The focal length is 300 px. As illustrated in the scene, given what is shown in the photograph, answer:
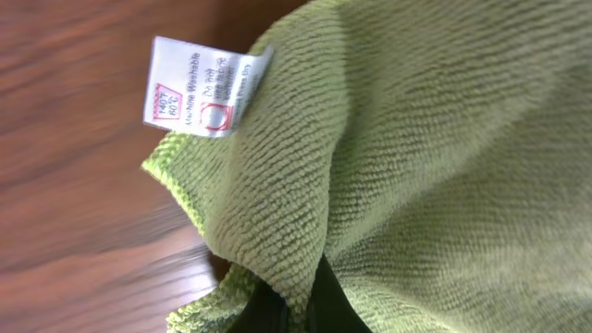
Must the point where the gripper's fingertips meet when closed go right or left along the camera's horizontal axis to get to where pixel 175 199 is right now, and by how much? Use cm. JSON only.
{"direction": "left", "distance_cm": 4.1}

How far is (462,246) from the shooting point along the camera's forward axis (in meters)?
0.097

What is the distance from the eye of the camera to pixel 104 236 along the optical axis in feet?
0.352

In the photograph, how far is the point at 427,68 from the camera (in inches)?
3.51

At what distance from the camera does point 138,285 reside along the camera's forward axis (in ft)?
0.362

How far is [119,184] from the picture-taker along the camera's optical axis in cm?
10.3

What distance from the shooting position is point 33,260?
0.363 feet

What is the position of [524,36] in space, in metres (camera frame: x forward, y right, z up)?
(0.082, 0.064, 0.036)

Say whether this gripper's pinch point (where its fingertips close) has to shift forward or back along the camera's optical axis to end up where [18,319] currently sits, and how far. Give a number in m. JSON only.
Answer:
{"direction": "forward", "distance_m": 0.021}

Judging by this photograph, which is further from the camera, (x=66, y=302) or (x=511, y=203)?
(x=66, y=302)

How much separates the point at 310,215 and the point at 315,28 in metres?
0.054

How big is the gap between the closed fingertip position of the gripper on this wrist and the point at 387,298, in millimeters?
37

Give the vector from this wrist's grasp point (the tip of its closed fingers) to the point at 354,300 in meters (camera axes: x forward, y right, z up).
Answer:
(0.011, 0.022, -0.013)

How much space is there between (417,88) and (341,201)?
4.2 centimetres

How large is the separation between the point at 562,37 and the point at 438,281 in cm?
8.0

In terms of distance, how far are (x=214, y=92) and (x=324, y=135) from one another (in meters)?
0.036

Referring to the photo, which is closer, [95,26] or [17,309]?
[95,26]

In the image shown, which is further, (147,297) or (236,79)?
(147,297)

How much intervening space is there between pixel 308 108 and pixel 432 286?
7.3 centimetres

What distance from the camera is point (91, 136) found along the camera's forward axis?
0.100 meters

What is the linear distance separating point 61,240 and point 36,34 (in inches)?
2.78

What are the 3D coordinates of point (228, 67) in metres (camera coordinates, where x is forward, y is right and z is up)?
(0.088, -0.019, 0.029)

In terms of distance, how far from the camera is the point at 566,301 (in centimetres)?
9.8

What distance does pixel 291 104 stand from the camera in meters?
0.083

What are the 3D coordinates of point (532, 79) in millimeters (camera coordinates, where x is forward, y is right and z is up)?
(84, 68, 25)
